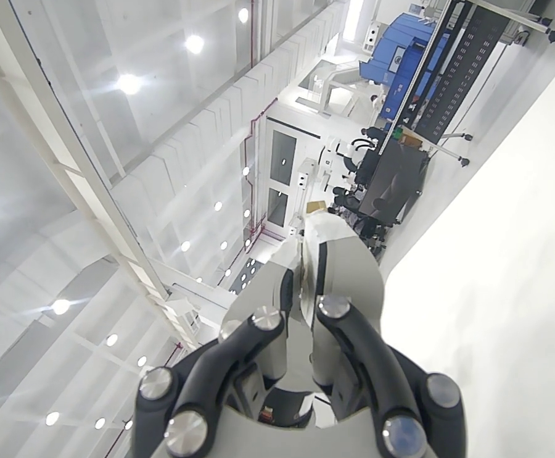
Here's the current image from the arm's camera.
From the camera's point of view, which is nearer: the surface at (193, 285) or the key at pixel (306, 278)?
Answer:
The key at pixel (306, 278)
I'm wondering how far the surface at (312, 247) is from the surface at (235, 360). Round it.
Answer:
6 centimetres
What's the z-distance of the surface at (312, 247) from the camera? Round it.
Answer:
14 centimetres
So how far away from us is the surface at (287, 269) in this picture? Round it.
Answer:
13 centimetres
depth of the surface at (197, 375)
Round it.
Answer:
8 centimetres
Estimate the distance between the camera and the surface at (235, 360). Round it.
Answer:
9 centimetres
